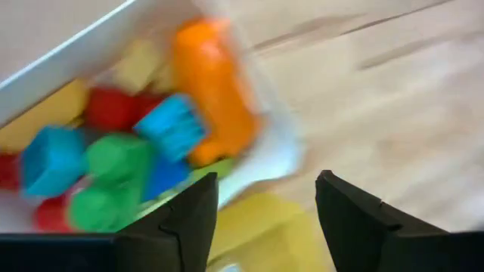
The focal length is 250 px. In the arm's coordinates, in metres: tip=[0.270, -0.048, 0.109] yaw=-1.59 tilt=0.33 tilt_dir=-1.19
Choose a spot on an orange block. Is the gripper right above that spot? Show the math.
Orange block: pixel (215, 86)
Spot straight below the gripper: (227, 142)
Offset right in the picture ≈ -0.011 m
Offset up in the picture ≈ 0.041 m
Picture right, in the arm's axes = (cos(yaw), sin(yaw)) = (cos(-1.59), sin(-1.59)) = (-0.019, -1.000)
Picture up, in the arm's axes = (-sin(yaw), cos(yaw)) = (1.000, -0.019)
Move = offset right × picture right + offset up × picture up = -0.011 × (-0.019, -1.000) + 0.041 × (1.000, -0.019) = (0.041, 0.010) m
Target = tip + move = (0.270, -0.048) + (0.041, 0.010) = (0.311, -0.038) m
Length of the move = √(0.041² + 0.010²) = 0.042 m
Lined up (within 0.02 m)? 0.042 ≥ 0.02, so no
